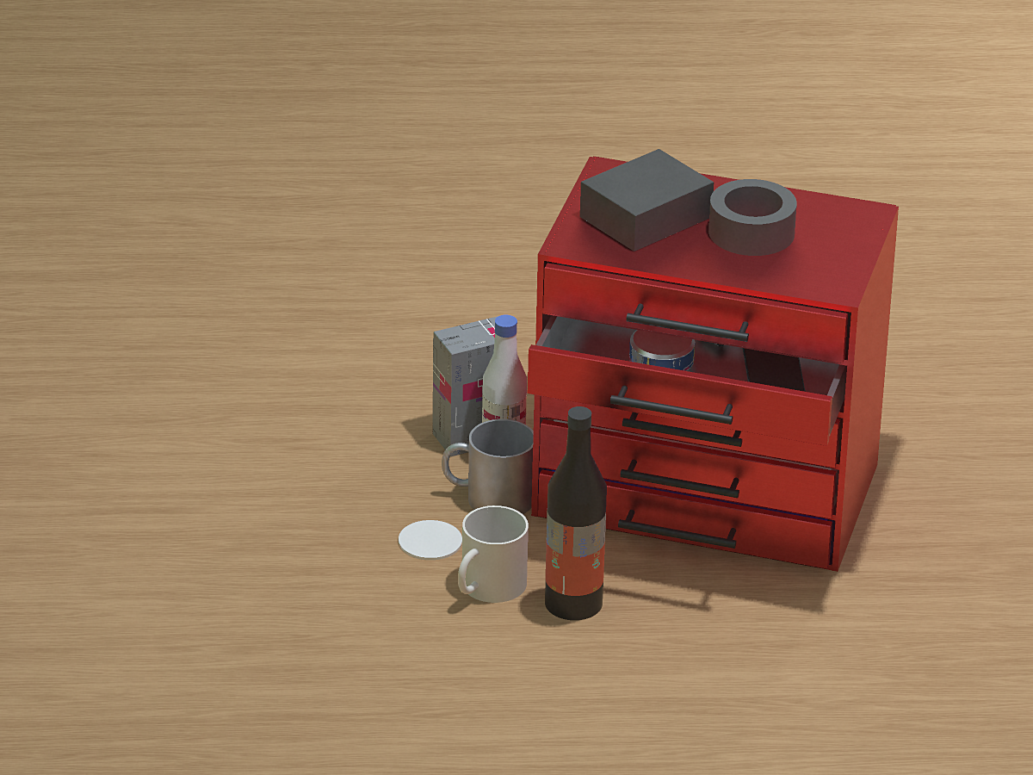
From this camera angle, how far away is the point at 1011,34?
6.66 meters

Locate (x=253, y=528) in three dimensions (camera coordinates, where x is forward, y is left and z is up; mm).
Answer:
(5492, 352, -188)

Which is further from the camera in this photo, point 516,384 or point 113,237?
point 113,237

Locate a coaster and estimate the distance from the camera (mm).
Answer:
(429, 540), 5470 mm

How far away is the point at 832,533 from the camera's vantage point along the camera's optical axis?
5.43 m

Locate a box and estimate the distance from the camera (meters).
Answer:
[646, 199], 5.305 meters

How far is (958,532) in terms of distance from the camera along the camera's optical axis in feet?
18.09

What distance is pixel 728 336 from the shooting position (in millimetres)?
5223

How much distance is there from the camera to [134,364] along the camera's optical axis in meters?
5.81

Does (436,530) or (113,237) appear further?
(113,237)

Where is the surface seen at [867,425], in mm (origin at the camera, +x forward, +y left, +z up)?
(5472, -468, -51)

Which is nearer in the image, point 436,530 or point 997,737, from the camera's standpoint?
point 997,737

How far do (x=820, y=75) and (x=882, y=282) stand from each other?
1.21 meters

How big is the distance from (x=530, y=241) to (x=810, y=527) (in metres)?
0.89

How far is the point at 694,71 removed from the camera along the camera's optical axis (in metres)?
6.54

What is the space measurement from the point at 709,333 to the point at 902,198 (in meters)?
1.07

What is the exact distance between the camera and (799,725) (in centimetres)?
516.5

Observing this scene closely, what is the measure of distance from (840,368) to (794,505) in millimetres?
216

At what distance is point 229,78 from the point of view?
648.8 cm
